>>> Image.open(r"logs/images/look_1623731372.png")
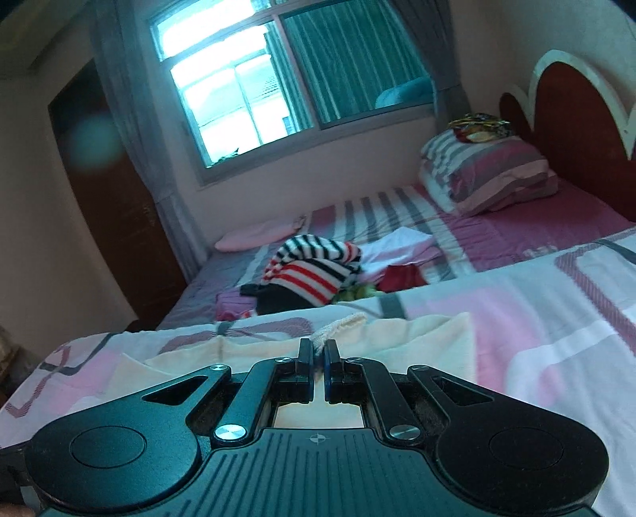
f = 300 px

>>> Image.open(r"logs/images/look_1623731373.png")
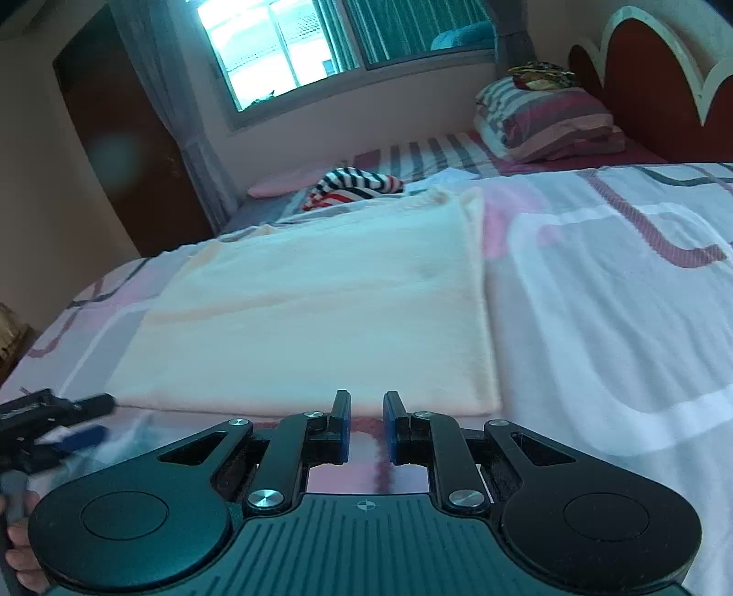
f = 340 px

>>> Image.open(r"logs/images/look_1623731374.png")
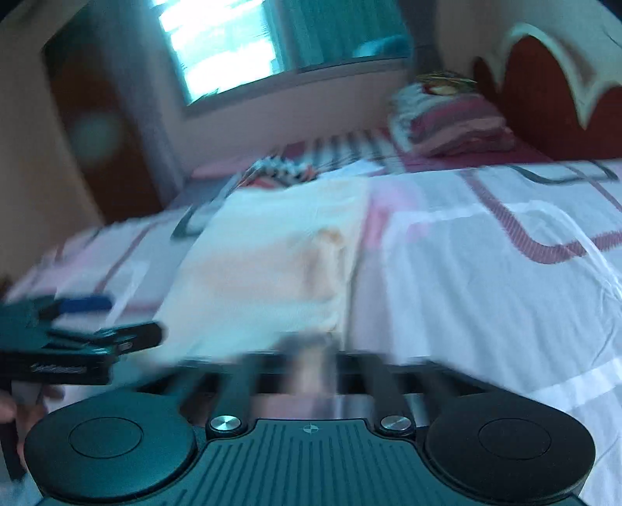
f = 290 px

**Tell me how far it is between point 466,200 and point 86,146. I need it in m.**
approx. 2.7 meters

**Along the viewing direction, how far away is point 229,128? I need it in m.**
approx. 1.7 meters

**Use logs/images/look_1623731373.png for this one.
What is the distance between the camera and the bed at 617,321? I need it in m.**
approx. 0.2 meters

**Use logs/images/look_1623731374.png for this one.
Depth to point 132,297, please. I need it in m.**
approx. 0.3 meters

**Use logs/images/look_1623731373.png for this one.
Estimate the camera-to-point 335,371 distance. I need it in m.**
approx. 0.2 meters

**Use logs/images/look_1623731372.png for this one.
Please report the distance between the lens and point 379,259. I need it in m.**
approx. 0.9 meters

